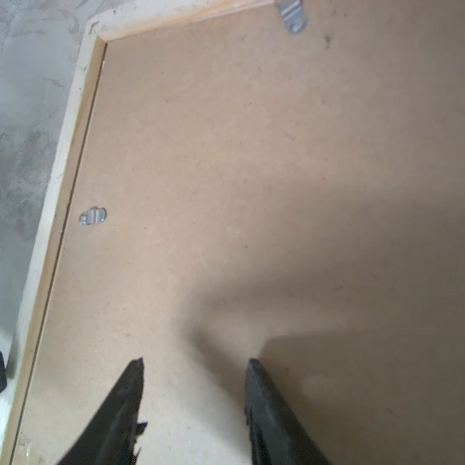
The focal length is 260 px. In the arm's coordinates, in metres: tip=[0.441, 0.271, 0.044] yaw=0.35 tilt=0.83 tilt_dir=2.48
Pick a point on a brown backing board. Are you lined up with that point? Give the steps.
Brown backing board: pixel (326, 178)
Where the gripper would land if lowered vertically: (216, 364)
Error right in the picture ≈ 0.049 m
Error up in the picture ≈ 0.068 m
Picture right, in the arm's axes = (cos(yaw), sin(yaw)) = (cos(0.35), sin(0.35)) = (0.939, 0.343)
Picture up, in the arm's axes = (-sin(yaw), cos(yaw)) = (-0.343, 0.939)
Move = error right · picture right + error up · picture up = 0.049 · (0.939, 0.343) + 0.068 · (-0.343, 0.939) = (0.023, 0.081) m
Goal = tip + move = (0.441, 0.271) + (0.023, 0.081) = (0.464, 0.352) m
Length of the move = √(0.023² + 0.081²) = 0.084 m
Lined up (within 0.02 m)? 0.084 ≥ 0.02, so no
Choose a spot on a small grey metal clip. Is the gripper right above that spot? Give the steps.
Small grey metal clip: pixel (93, 217)
Where the gripper would land if lowered vertically: (216, 364)
Error right in the picture ≈ -0.077 m
Error up in the picture ≈ 0.070 m
Picture right, in the arm's axes = (cos(yaw), sin(yaw)) = (cos(0.35), sin(0.35)) = (0.939, 0.343)
Picture up, in the arm's axes = (-sin(yaw), cos(yaw)) = (-0.343, 0.939)
Move = error right · picture right + error up · picture up = -0.077 · (0.939, 0.343) + 0.070 · (-0.343, 0.939) = (-0.096, 0.039) m
Goal = tip + move = (0.441, 0.271) + (-0.096, 0.039) = (0.345, 0.310) m
Length of the move = √((-0.096)² + 0.039²) = 0.104 m
Lined up (within 0.02 m)? 0.104 ≥ 0.02, so no
